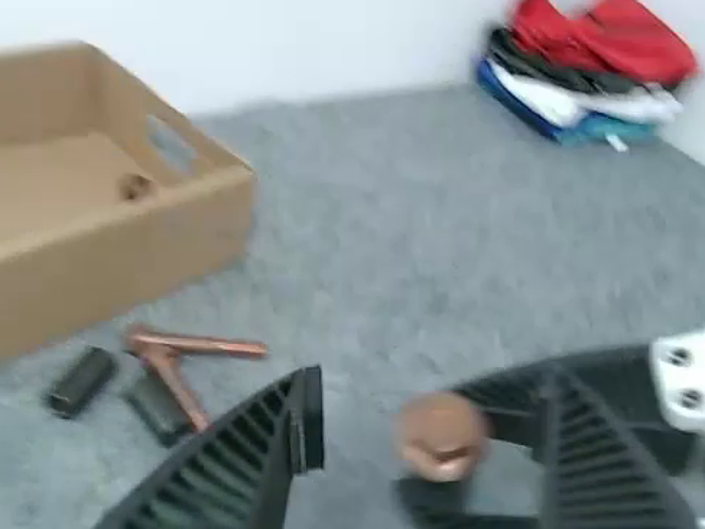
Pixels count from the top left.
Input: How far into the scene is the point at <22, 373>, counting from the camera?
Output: about 32.9 centimetres
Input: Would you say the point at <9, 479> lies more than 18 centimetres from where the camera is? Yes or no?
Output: yes
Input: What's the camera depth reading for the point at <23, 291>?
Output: about 31.3 centimetres
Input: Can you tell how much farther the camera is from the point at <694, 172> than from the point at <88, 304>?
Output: about 30.9 centimetres
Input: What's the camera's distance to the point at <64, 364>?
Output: about 33.8 centimetres
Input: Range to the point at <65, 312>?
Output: about 34.0 centimetres
